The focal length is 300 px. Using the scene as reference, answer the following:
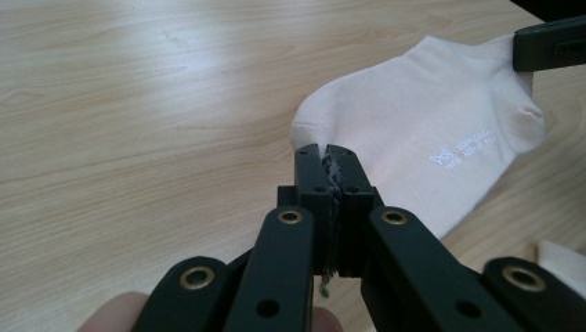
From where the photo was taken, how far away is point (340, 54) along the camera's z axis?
27.5 cm

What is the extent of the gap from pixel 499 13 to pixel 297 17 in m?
0.308

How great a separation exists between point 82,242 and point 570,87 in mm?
455

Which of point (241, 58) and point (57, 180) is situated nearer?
point (57, 180)

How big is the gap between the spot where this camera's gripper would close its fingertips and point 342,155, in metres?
0.019

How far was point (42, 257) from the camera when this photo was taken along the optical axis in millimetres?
134

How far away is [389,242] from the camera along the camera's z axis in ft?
0.213

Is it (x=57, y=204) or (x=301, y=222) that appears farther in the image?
(x=57, y=204)

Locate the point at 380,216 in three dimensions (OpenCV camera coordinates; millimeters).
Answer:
(22, 12, 74)

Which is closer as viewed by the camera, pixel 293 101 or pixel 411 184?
pixel 411 184

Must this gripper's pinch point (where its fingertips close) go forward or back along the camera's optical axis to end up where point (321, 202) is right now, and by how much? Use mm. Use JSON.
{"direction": "back", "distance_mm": 33}

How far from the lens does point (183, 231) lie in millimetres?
152

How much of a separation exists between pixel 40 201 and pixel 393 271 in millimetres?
170

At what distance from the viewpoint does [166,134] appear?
7.31 inches

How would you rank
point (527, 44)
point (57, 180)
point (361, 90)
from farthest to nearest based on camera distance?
point (527, 44) > point (57, 180) > point (361, 90)

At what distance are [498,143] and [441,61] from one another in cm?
5.6

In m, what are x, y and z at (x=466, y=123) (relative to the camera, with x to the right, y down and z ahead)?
(0.084, -0.020, 0.144)

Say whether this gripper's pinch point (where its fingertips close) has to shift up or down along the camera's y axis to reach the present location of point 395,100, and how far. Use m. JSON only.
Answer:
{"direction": "up", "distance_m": 0.038}

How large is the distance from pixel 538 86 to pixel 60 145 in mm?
419

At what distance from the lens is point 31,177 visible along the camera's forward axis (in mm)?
154

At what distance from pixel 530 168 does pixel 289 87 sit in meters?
0.198

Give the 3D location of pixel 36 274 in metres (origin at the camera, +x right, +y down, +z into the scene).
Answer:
(-0.112, 0.047, 0.130)

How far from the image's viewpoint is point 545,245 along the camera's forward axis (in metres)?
0.189

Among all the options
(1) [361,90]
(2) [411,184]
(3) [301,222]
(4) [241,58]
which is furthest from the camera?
(4) [241,58]

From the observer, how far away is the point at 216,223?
158 millimetres

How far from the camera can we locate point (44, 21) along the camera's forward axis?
22.6 centimetres

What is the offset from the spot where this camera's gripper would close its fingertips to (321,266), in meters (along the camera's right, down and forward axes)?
(-0.002, 0.020, -0.032)
